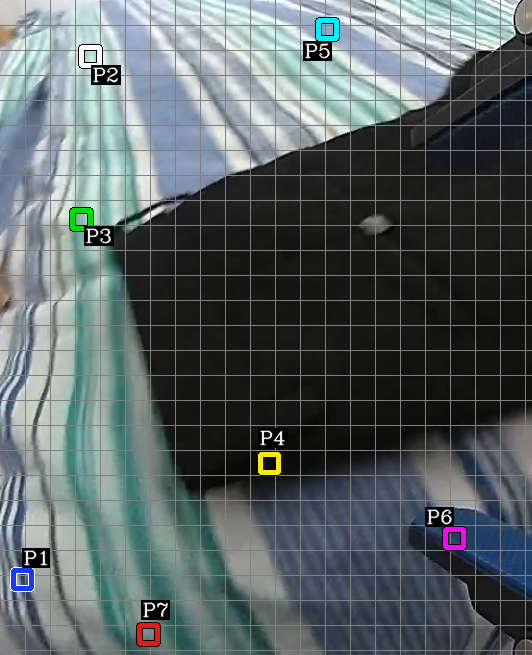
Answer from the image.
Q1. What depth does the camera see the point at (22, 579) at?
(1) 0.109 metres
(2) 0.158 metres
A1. 2

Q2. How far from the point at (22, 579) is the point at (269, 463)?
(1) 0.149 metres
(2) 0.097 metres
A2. 2

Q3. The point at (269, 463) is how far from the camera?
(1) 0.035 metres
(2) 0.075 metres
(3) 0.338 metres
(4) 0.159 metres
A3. 4

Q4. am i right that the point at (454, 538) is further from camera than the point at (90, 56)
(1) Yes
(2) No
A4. 2

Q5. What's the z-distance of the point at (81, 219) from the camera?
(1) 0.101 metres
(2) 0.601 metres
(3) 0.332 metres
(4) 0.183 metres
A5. 3

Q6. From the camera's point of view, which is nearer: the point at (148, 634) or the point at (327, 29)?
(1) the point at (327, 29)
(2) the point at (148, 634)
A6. 2

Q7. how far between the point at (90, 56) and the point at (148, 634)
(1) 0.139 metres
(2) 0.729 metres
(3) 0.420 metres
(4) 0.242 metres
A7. 2

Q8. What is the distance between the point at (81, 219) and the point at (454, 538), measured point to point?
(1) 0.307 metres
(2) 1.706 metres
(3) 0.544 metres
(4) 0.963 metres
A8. 1

